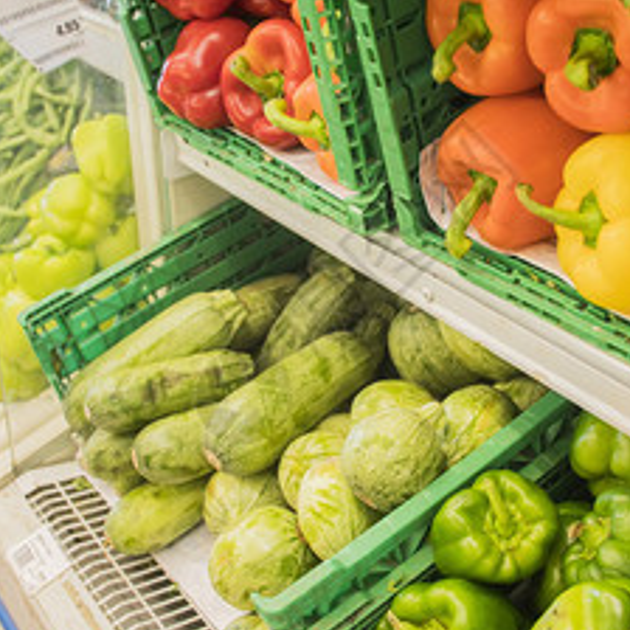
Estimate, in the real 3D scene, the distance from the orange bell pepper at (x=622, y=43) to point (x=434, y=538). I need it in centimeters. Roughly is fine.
32
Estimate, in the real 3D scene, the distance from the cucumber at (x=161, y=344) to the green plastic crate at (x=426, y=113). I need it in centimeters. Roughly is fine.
34
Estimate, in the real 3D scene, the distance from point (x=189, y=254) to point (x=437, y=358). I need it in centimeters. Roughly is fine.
25
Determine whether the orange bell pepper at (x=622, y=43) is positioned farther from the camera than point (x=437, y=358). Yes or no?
no
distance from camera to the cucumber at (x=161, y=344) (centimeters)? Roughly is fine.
103
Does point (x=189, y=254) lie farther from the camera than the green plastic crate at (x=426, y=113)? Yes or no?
yes
